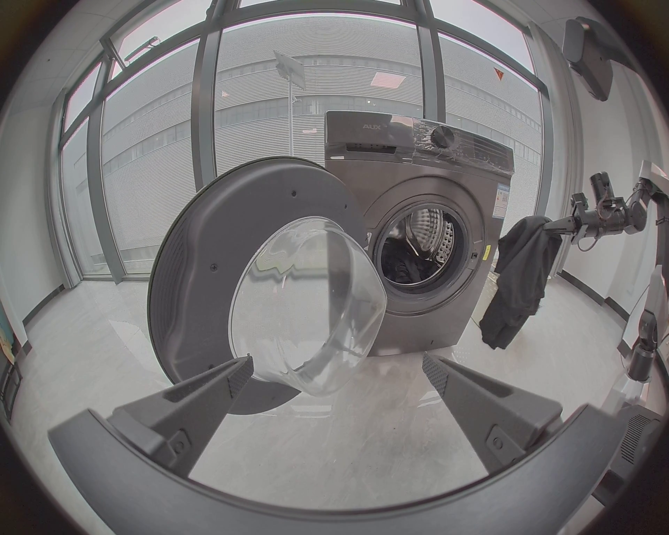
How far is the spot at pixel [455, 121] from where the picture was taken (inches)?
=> It's about 36.2 in away.
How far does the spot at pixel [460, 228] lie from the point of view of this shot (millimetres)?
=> 474 mm or so.
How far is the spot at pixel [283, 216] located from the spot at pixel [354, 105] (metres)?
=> About 1.163 m, straight-line.
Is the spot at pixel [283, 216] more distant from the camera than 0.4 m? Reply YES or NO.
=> NO.
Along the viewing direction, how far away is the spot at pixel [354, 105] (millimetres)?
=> Roughly 877 mm.
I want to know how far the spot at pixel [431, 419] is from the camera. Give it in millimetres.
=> 445 mm.
